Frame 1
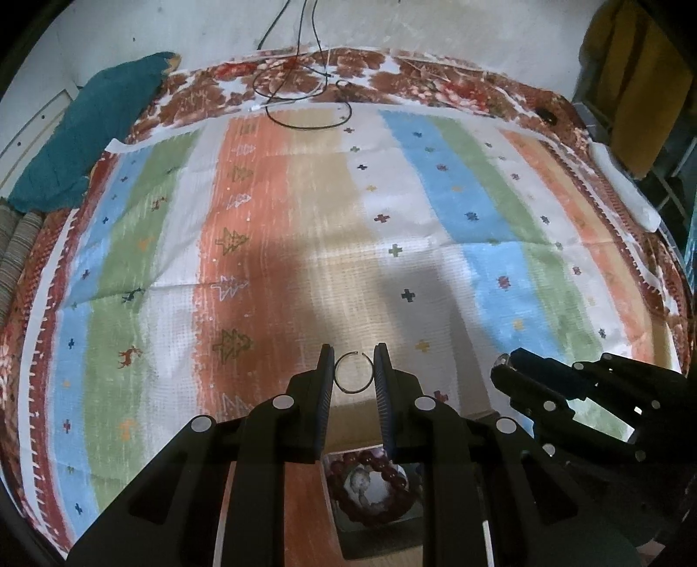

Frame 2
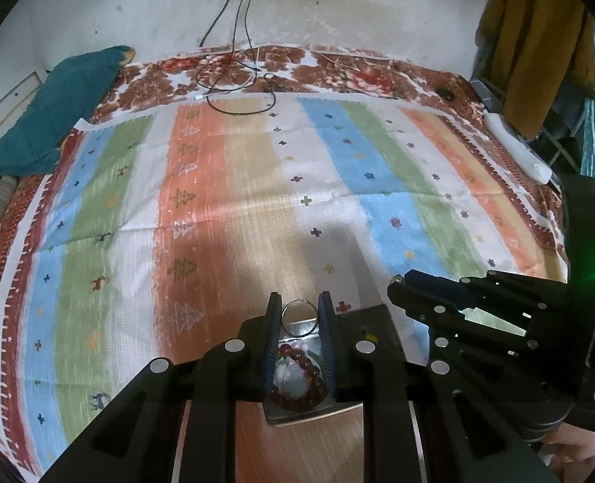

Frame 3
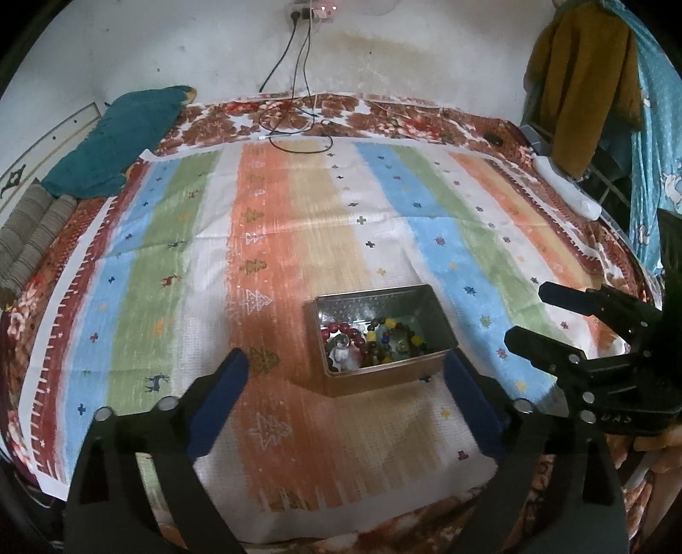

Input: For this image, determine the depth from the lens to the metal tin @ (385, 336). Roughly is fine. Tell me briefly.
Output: The metal tin @ (385, 336) sits about 324 millimetres away.
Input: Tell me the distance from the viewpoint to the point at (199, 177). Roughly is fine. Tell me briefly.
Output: 527 millimetres, roughly.
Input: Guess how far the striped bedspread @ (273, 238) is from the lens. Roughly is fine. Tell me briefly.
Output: I'd say 422 millimetres.
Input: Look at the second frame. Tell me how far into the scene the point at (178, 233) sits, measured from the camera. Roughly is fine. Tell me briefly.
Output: Maybe 329 millimetres.
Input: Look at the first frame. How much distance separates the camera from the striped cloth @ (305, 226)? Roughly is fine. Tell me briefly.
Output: It's roughly 328 millimetres from the lens.
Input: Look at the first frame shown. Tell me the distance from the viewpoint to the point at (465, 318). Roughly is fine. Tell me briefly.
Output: Estimated at 285 millimetres.
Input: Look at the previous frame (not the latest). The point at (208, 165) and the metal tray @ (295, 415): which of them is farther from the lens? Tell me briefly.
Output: the point at (208, 165)
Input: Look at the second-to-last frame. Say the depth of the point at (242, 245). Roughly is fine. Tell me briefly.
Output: Its depth is about 336 millimetres.
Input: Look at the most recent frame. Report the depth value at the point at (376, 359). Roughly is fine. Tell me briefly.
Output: Maybe 305 millimetres.
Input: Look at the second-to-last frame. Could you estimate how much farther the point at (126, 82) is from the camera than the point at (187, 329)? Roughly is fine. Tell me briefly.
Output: It's 329 millimetres deeper.
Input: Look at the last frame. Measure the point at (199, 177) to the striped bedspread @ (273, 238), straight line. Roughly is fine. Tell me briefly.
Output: My estimate is 310 millimetres.
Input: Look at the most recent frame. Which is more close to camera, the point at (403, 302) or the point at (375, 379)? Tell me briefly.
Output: The closer one is the point at (375, 379).
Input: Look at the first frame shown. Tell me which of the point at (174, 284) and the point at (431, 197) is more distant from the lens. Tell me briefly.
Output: The point at (431, 197) is more distant.
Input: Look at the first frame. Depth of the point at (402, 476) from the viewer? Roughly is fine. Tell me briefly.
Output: Estimated at 196 millimetres.
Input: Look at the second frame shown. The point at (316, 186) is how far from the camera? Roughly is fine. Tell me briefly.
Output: That's 411 millimetres.
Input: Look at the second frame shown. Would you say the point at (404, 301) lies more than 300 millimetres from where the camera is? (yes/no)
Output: No
